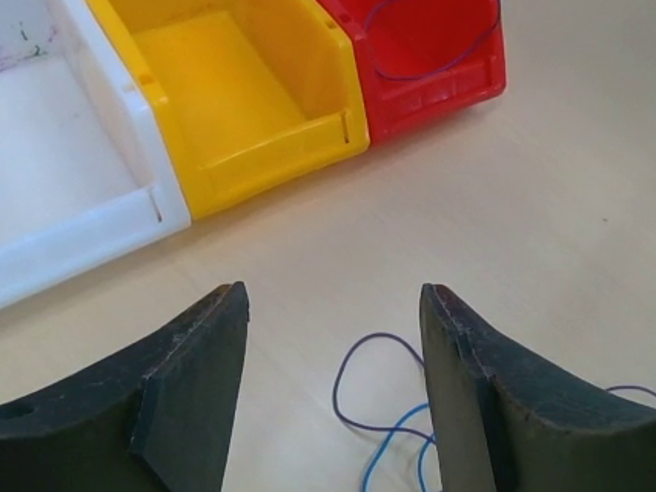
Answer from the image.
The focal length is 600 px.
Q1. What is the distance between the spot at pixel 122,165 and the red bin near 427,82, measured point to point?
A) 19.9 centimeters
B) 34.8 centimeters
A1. A

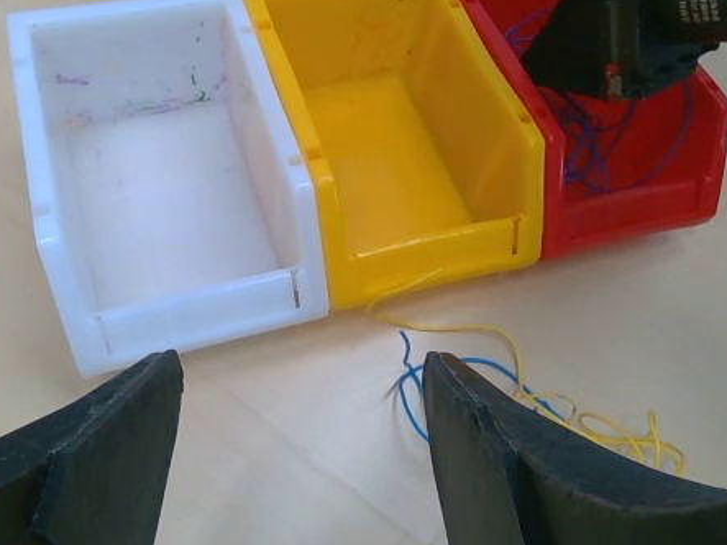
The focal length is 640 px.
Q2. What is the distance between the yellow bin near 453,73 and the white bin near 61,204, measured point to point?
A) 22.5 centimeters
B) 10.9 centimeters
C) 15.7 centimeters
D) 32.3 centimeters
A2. A

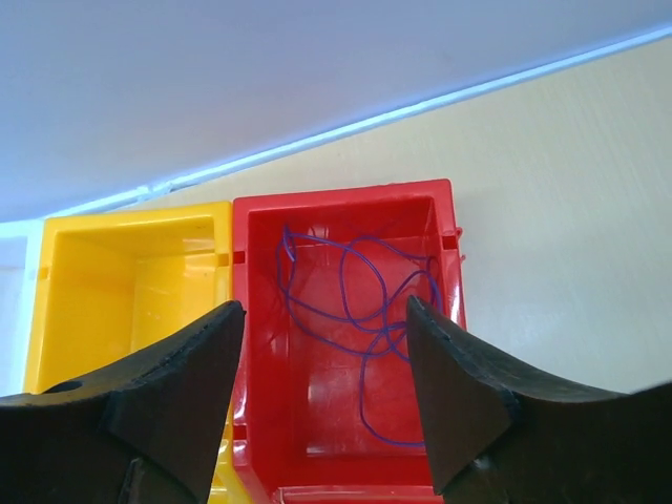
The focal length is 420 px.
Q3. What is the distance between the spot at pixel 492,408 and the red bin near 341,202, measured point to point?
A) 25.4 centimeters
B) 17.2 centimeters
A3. B

